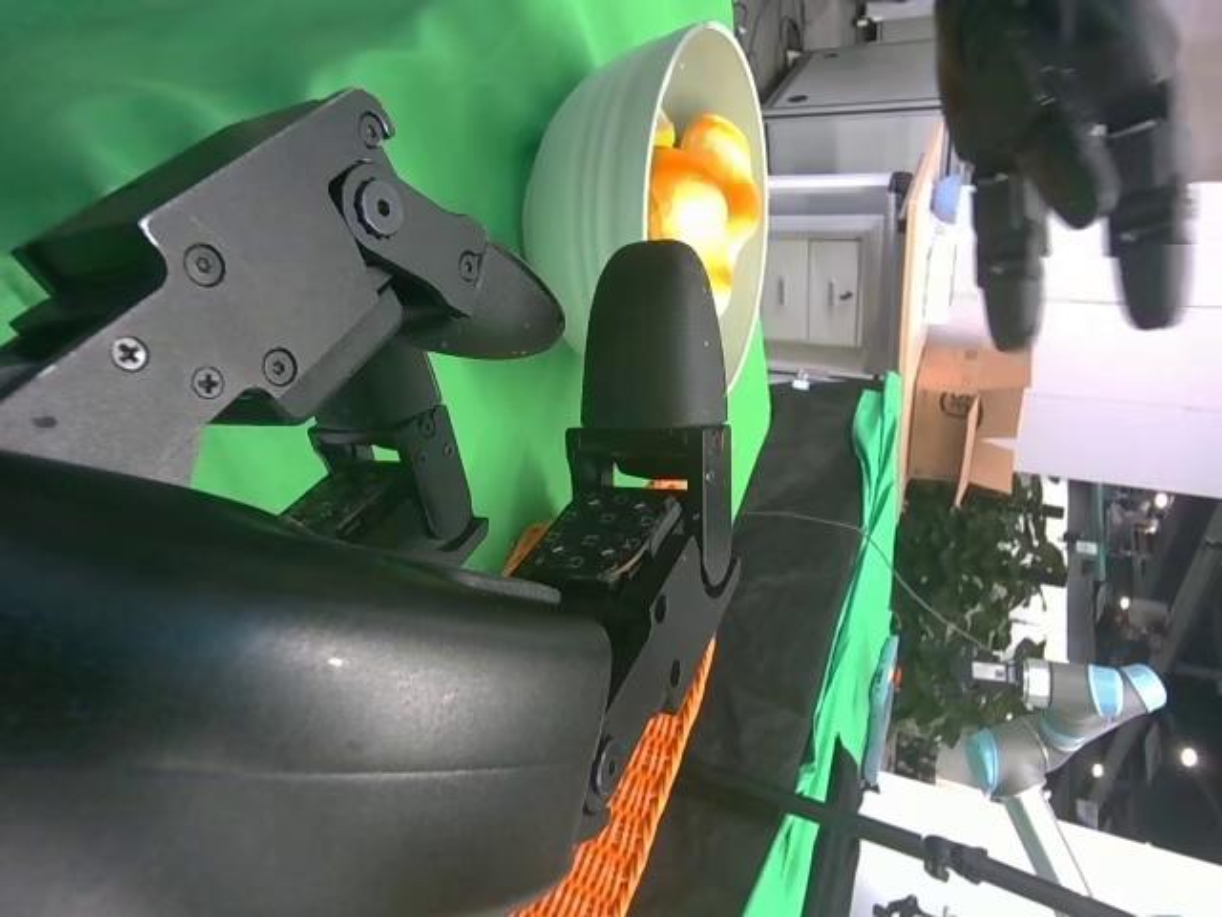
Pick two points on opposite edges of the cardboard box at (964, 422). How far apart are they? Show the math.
Actual size ≈ 42.0 cm
Opposite edges: (954, 481), (979, 346)
Size in pixels = √((979 - 954)² + (481 - 346)²) = 137 px
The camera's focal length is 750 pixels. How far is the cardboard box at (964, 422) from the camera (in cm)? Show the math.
Distance from the camera = focal length × actual size / size in pixels = 750 × 42.0 / 137 = 229.9 cm
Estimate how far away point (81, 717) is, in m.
0.06
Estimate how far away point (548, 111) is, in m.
0.41
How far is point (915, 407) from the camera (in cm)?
221.9
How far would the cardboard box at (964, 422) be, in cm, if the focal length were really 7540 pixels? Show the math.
Distance from the camera = focal length × actual size / size in pixels = 7540 × 42.0 / 137 = 2311.5 cm
